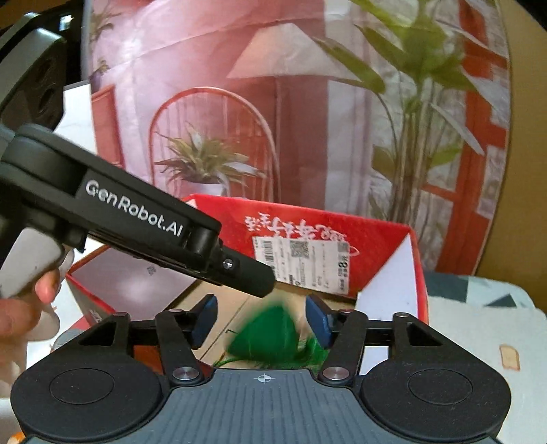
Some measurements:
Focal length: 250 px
The extra depth of the spot at (313, 173) over the red box @ (383, 232) is 25 centimeters.
The estimated depth of the spot at (75, 274) from the camera is 22 centimeters.
Relative to the camera, the spot at (465, 356) sits at a depth of 5 centimeters.
The distance from the spot at (298, 295) to the spot at (312, 261) is 6 centimeters.
Of the spot at (443, 162) and the spot at (312, 261), the one nearer the lens is the spot at (312, 261).
Checking the spot at (298, 295) against the spot at (411, 189), the farther from the camera turns out to be the spot at (411, 189).
